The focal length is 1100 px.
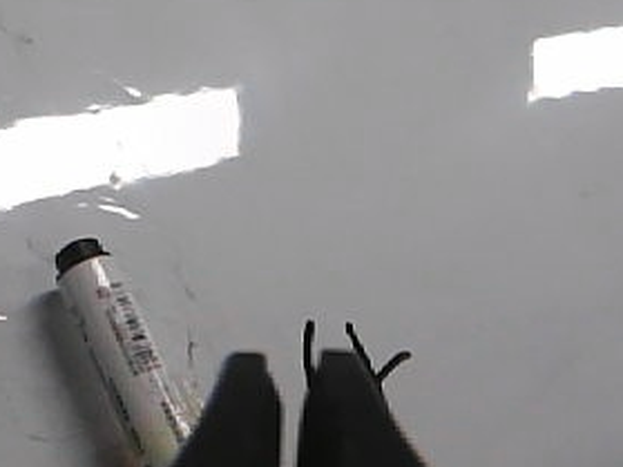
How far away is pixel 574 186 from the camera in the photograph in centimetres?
41.8

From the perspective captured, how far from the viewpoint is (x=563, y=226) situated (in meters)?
0.41

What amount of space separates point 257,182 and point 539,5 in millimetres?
167

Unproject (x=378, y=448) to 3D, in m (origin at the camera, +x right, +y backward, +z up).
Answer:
(0.006, -0.094, -0.018)

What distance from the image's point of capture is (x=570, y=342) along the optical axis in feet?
1.27

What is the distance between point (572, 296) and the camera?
1.297ft

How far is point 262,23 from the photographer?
38.2 centimetres

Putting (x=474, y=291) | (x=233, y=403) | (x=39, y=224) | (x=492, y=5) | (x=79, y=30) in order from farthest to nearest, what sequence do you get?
(x=492, y=5) > (x=474, y=291) > (x=79, y=30) > (x=39, y=224) > (x=233, y=403)

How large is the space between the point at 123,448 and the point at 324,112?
0.14m

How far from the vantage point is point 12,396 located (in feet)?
0.97

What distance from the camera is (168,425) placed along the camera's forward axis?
28.6 centimetres

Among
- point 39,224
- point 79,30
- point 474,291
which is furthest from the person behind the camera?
point 474,291

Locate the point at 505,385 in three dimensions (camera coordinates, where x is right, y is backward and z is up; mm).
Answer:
(63, -366, -49)

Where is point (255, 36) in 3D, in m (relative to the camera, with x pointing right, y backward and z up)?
(-0.019, -0.379, 0.068)

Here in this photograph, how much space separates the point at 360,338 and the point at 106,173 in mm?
94

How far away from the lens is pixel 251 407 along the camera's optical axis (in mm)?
100

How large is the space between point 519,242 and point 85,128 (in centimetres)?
15.8

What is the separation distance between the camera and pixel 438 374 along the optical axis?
0.36 metres

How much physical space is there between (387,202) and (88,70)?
109 millimetres

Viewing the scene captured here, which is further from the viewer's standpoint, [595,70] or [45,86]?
[595,70]

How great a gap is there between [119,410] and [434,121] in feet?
0.55

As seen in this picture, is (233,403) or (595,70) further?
(595,70)

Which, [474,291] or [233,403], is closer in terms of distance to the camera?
[233,403]
